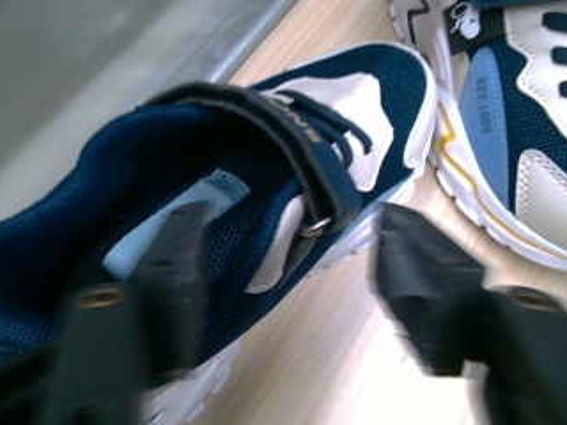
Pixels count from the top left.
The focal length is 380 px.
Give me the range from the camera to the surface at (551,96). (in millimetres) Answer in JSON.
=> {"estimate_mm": 163}
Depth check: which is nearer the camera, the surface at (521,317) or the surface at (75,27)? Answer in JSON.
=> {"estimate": "surface at (521,317)"}
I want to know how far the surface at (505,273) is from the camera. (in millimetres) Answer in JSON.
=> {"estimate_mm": 189}
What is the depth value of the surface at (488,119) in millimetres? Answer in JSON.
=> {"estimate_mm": 176}
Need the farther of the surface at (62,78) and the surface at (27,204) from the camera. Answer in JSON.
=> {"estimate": "surface at (62,78)"}
